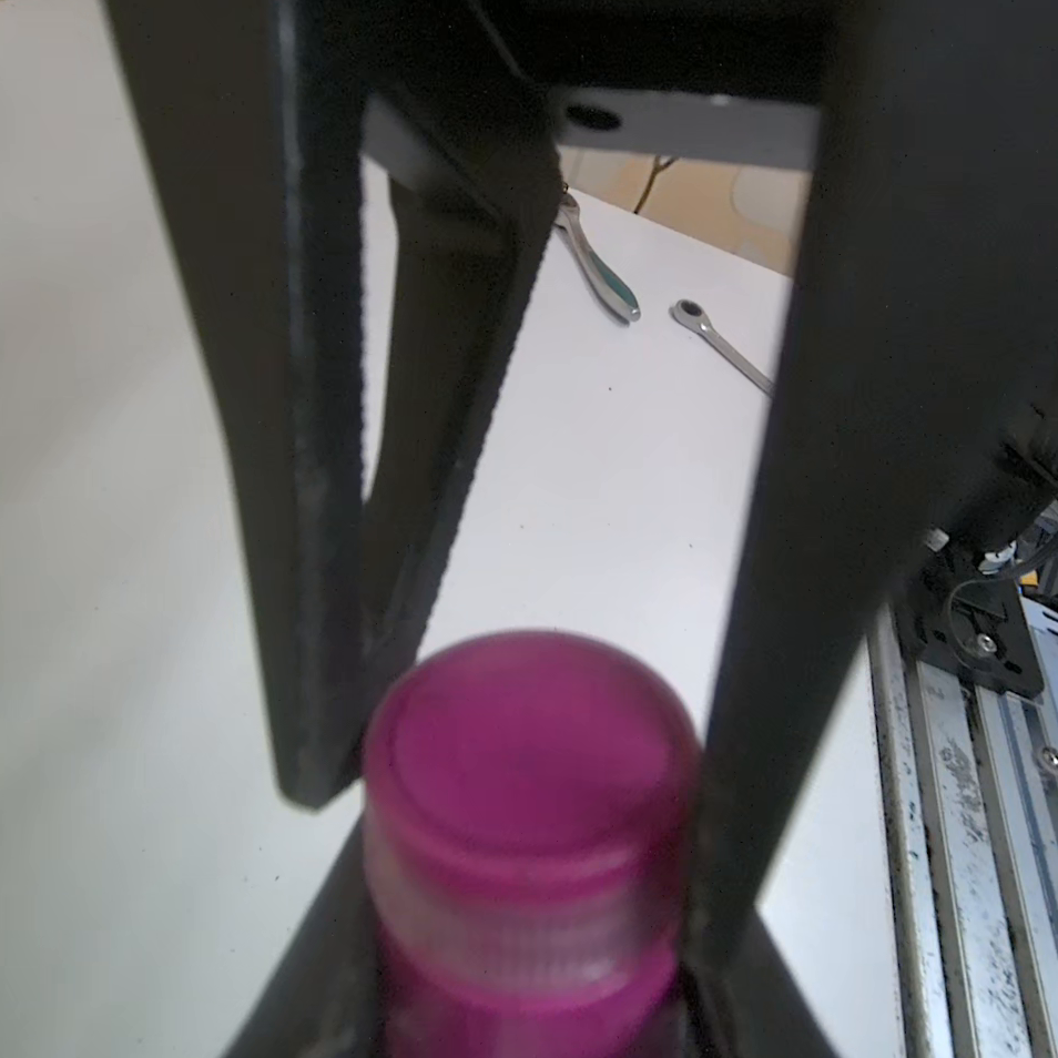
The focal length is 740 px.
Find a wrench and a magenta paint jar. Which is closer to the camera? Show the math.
Wrench: pixel (688, 311), depth ≈ 52.2 cm
Magenta paint jar: pixel (526, 694), depth ≈ 7.8 cm
Comparison: 7.8 < 52.2
Answer: magenta paint jar
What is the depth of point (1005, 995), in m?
0.262
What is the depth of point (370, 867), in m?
0.070
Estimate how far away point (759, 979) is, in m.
0.072
